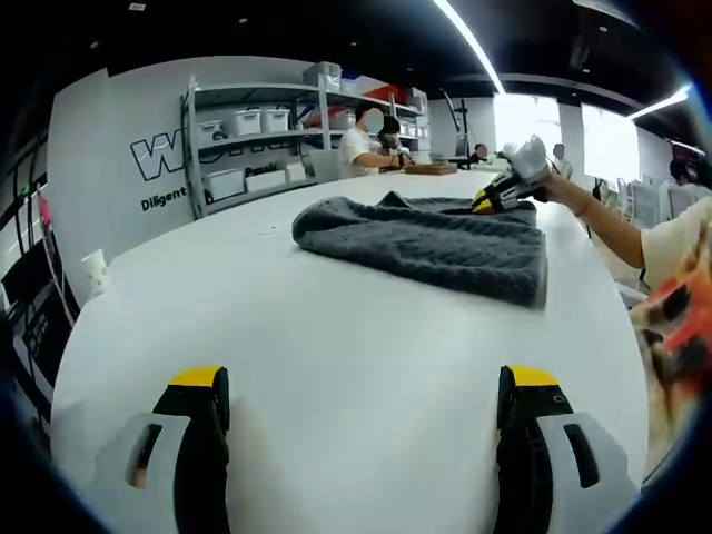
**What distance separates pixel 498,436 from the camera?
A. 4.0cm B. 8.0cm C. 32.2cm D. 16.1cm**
B. 8.0cm

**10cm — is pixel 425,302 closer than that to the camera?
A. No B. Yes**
A. No

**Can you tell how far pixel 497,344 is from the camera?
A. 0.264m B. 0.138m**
B. 0.138m

